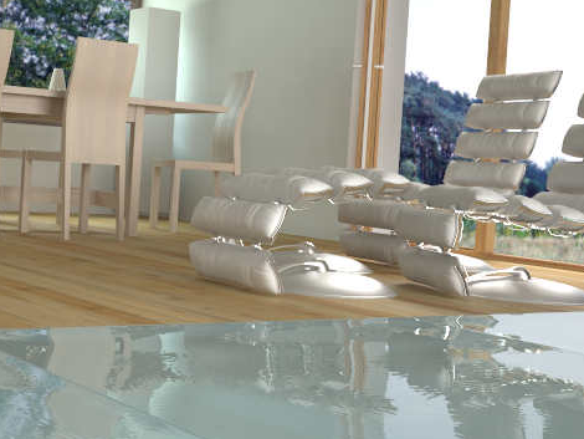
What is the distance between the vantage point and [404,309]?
140 inches

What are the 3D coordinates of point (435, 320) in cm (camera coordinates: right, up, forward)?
(42, -29, 332)

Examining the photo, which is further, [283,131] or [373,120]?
[283,131]

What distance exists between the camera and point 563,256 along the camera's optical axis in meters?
5.84

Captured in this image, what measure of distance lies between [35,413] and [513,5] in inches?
193

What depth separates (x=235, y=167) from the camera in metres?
6.75

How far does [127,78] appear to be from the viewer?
5.59 meters

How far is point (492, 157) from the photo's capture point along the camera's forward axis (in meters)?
5.59

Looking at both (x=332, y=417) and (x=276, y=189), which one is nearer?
(x=332, y=417)

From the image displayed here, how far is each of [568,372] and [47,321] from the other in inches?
48.2

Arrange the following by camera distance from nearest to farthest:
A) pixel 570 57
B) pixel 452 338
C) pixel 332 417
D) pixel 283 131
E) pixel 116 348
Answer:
pixel 332 417 < pixel 116 348 < pixel 452 338 < pixel 570 57 < pixel 283 131

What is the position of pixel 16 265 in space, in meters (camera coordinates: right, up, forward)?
(-1.02, -0.17, 4.00)

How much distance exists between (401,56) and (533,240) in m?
1.70

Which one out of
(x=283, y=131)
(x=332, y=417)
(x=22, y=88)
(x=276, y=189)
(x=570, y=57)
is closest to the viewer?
(x=332, y=417)

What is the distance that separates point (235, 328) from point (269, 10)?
500cm

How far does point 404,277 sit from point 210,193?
11.6ft

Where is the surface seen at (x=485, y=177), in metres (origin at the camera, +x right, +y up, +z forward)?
(0.92, 0.21, 5.47)

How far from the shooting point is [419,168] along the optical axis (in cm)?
2164

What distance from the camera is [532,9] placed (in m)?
6.01

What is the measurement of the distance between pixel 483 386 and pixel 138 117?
3.98m

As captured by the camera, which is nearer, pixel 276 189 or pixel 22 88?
pixel 276 189

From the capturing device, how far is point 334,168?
4.06 metres

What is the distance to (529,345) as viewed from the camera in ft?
9.68
